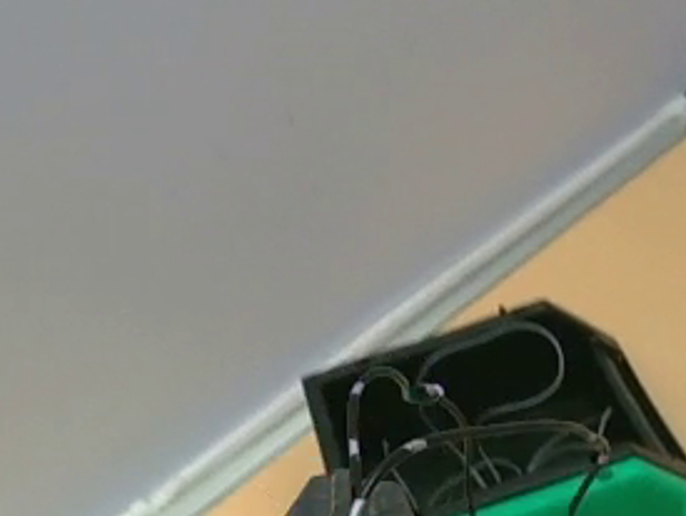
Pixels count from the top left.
Please identify which of pixel column 1, row 402 and pixel column 160, row 494 is nearest the camera. Answer: pixel column 1, row 402
Please identify which of pixel column 278, row 233 and pixel column 350, row 412 is nearest the camera. Answer: pixel column 350, row 412
Please identify which of pixel column 230, row 502 and pixel column 477, row 188 is nearest the camera. Answer: pixel column 230, row 502
